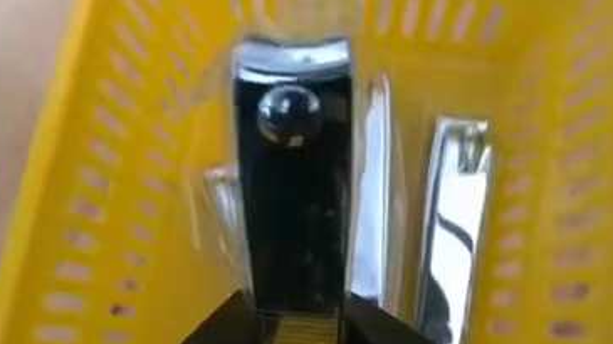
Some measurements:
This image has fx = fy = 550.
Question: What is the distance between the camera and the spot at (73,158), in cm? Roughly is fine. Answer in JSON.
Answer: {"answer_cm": 11}

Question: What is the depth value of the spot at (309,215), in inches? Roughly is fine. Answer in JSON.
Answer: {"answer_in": 3}

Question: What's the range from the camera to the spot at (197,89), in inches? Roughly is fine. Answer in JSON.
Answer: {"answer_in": 6}

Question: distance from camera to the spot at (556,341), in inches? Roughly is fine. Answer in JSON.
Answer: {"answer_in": 4}

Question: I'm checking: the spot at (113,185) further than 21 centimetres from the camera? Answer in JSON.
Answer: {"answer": false}

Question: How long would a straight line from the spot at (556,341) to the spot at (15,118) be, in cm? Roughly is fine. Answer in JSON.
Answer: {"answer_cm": 16}

